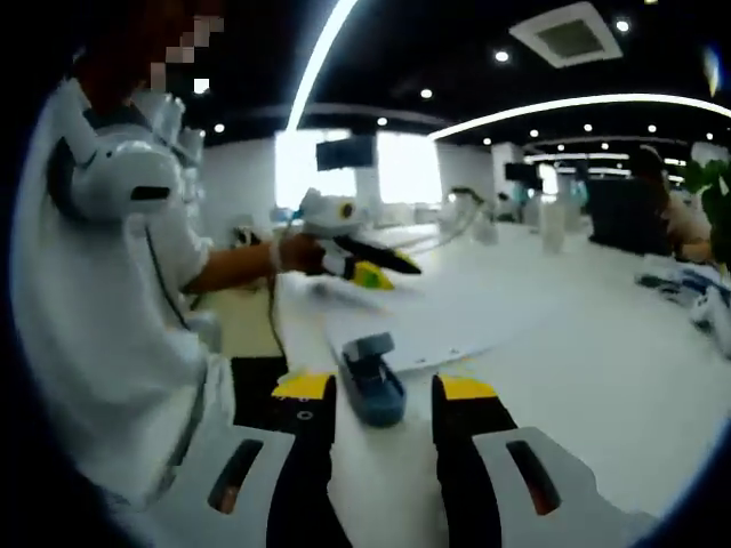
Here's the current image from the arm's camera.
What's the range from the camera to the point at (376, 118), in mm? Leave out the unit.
4438
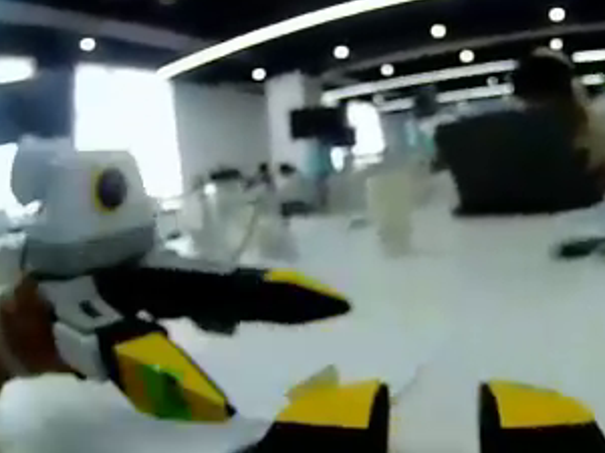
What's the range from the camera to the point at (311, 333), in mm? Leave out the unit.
405
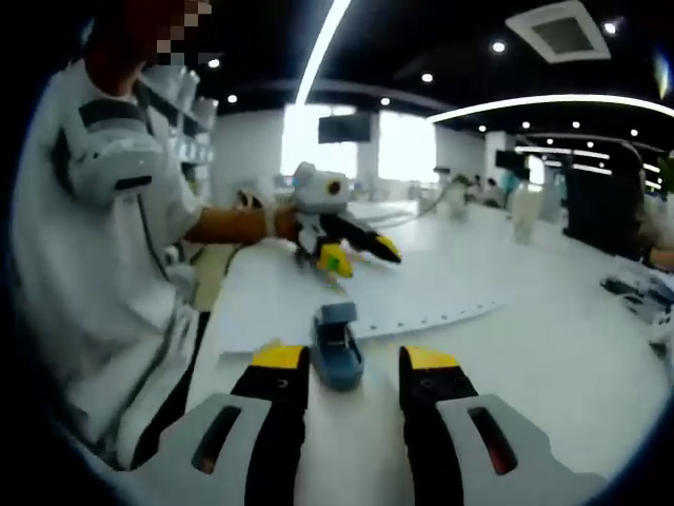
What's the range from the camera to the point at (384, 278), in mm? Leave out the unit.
284
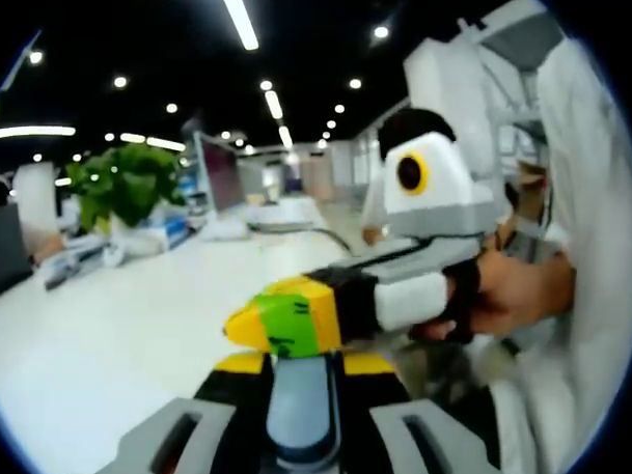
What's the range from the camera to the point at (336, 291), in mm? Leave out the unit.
84
